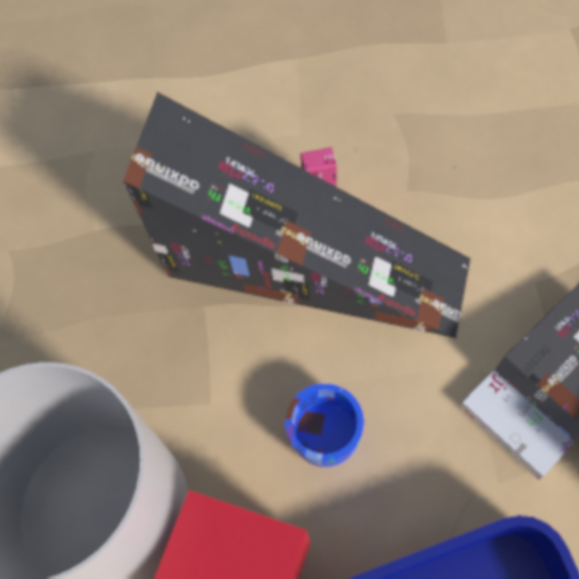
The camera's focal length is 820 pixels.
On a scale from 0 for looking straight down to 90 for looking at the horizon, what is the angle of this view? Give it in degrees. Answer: approx. 23°
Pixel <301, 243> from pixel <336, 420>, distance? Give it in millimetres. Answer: approx. 96 mm
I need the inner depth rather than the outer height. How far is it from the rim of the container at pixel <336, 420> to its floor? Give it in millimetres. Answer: approx. 22 mm
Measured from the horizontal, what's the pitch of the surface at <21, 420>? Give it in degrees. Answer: approx. 90°
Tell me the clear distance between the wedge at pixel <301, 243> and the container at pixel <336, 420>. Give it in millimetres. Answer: approx. 49 mm
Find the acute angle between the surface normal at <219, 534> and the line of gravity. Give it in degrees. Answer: approx. 0°
